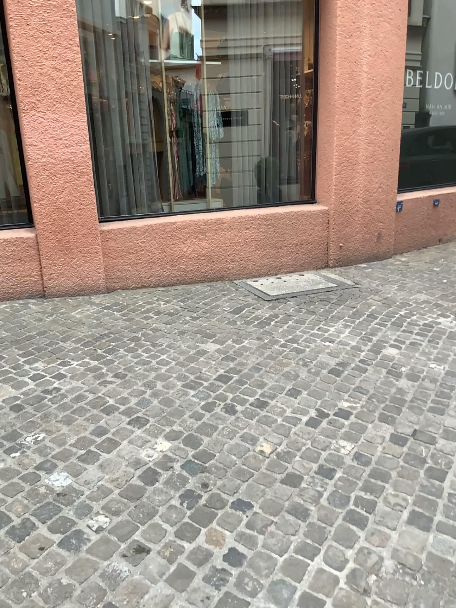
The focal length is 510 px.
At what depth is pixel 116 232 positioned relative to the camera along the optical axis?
14.8 ft

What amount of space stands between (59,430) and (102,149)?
10.2 feet

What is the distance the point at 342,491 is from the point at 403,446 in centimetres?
48

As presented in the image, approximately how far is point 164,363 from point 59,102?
229 centimetres

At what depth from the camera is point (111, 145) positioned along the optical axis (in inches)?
191

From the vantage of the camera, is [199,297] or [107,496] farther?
[199,297]

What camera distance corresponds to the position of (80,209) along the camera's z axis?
425 cm

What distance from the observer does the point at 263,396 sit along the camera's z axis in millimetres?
2811

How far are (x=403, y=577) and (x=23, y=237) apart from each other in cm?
366

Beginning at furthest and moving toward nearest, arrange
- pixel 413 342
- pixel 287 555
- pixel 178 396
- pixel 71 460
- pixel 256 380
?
pixel 413 342 > pixel 256 380 > pixel 178 396 > pixel 71 460 > pixel 287 555

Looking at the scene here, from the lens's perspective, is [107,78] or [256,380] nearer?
[256,380]

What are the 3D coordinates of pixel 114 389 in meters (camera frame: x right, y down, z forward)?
(-0.63, 0.52, 2.83)

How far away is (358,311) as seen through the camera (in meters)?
4.07

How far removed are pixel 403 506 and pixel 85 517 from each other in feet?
4.17

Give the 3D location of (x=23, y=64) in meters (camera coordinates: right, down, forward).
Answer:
(-1.58, -1.82, 3.94)

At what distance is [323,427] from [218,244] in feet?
8.89

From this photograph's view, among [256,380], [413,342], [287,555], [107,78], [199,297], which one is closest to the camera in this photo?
[287,555]

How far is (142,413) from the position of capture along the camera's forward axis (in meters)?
2.62

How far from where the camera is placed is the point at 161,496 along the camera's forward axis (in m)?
2.06

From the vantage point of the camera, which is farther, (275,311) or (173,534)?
(275,311)

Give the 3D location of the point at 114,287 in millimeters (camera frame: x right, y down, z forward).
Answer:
(-1017, -89, 4551)

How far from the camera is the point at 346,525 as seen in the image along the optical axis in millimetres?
1960

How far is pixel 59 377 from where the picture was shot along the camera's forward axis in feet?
9.68
